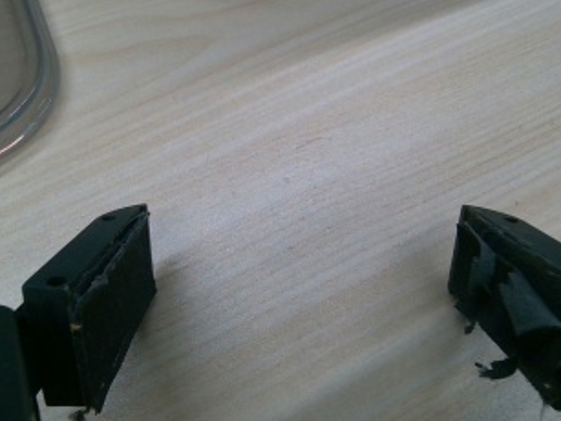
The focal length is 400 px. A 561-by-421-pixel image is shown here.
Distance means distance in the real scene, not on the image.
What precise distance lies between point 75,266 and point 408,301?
0.256 feet

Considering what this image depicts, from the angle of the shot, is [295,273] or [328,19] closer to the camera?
[295,273]

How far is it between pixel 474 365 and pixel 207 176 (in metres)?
0.09

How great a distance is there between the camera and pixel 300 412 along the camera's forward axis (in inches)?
3.54

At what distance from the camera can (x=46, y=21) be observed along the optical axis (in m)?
0.15

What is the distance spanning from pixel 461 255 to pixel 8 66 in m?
0.16

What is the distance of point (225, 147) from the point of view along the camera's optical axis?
0.12 m

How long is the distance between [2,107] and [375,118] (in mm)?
123

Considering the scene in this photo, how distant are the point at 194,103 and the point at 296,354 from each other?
0.09m

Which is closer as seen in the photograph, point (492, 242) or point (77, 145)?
point (492, 242)

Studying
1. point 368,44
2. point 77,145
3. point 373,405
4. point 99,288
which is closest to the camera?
point 99,288

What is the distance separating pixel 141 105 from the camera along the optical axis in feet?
0.43

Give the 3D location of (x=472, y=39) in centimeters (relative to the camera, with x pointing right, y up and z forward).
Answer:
(7.2, 6.4, 15.0)

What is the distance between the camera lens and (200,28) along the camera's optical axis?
150 millimetres

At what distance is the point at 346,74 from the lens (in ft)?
0.46

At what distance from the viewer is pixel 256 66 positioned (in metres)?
0.14

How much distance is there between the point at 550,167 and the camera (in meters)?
0.12

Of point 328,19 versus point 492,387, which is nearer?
point 492,387

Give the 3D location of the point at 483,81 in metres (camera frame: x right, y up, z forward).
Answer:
(0.071, 0.045, 0.140)

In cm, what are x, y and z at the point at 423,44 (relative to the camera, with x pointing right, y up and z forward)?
(5.3, 6.1, 14.8)

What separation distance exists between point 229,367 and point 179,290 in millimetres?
23

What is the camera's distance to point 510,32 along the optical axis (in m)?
0.15

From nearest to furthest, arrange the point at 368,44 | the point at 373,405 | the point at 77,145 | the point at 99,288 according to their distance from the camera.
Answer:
the point at 99,288, the point at 373,405, the point at 77,145, the point at 368,44
